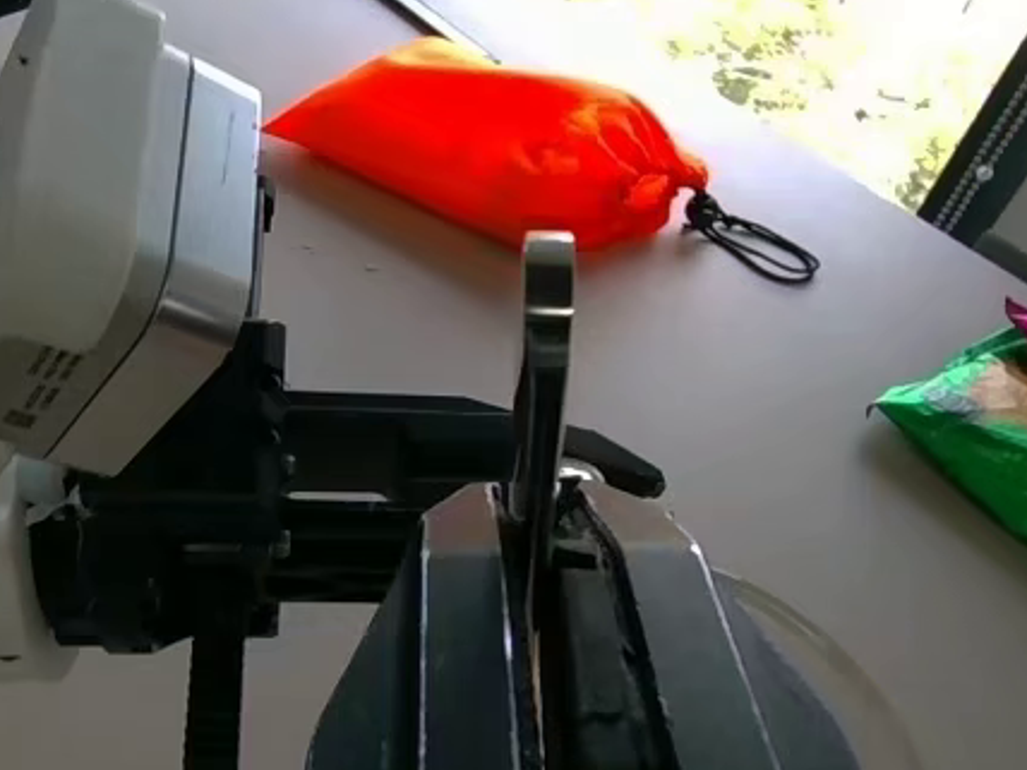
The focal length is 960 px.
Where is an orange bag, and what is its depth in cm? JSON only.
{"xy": [509, 154], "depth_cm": 42.3}
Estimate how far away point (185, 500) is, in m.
0.15
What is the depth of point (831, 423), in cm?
41.5
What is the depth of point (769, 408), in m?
0.41
